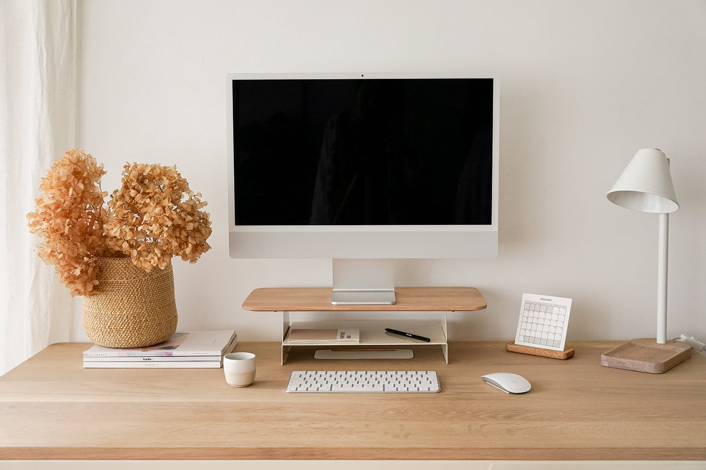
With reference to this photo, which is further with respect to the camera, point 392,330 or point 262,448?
point 392,330

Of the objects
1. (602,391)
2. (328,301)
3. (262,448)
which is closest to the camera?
(262,448)

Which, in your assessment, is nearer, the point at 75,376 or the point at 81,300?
the point at 75,376

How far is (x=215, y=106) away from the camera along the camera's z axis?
63.6 inches

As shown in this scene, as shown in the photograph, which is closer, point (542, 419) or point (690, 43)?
point (542, 419)

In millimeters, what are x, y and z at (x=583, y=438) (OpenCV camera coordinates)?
(442, 391, 1015)

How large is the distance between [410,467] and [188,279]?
97cm

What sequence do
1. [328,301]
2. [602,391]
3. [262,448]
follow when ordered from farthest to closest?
[328,301] > [602,391] > [262,448]

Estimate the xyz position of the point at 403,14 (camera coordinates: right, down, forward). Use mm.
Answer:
(149, -659, 1580)

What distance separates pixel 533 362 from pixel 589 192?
22.0 inches

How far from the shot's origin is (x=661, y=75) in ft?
5.20

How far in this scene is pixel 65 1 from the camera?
60.8 inches

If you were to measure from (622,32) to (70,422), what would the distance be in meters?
1.77

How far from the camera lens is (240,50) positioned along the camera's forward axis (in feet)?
5.23

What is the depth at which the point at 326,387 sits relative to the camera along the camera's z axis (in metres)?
1.25

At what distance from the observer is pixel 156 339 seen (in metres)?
1.47

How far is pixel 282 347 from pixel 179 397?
0.31 meters

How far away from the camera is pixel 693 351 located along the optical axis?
1.53m

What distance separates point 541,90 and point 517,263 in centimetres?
53

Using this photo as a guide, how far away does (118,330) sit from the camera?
4.71ft

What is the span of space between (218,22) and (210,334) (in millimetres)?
936

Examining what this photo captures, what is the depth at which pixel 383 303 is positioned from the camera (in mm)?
1452

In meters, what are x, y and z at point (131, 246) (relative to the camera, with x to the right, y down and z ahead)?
(-0.58, 0.03, 1.38)
